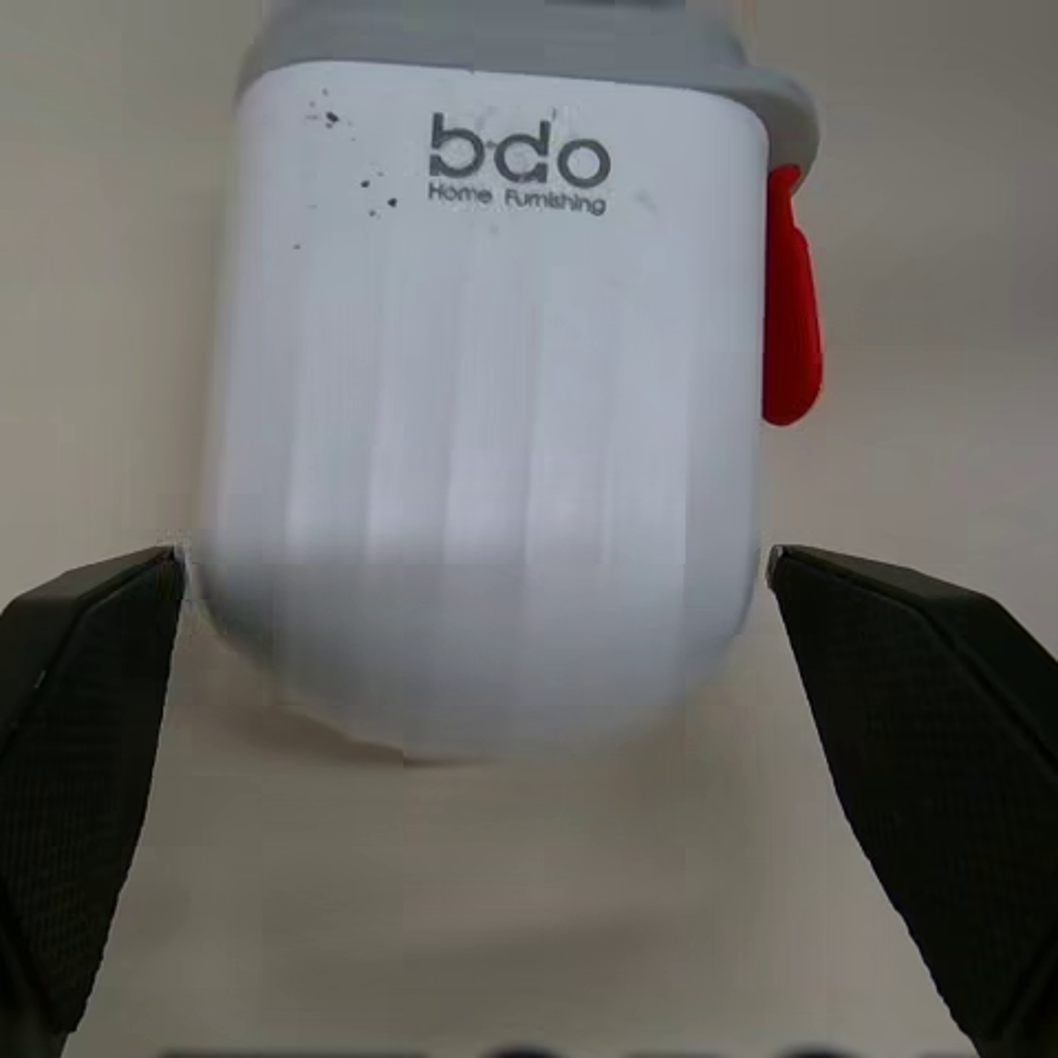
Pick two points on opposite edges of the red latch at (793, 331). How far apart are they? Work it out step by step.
Real span ~ 3.1 cm
Opposite edges: (793, 166), (793, 424)
Span in pixels = 424 - 166 = 258 px
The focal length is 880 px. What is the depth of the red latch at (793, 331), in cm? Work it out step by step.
Depth = focal length * real span / span in pixels = 880 * 3.1 / 258 = 10.6 cm
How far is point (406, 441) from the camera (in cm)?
8.6
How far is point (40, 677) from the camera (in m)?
0.066
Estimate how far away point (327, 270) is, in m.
0.089
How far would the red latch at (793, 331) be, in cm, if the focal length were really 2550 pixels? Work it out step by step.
Depth = focal length * real span / span in pixels = 2550 * 3.1 / 258 = 30.6 cm
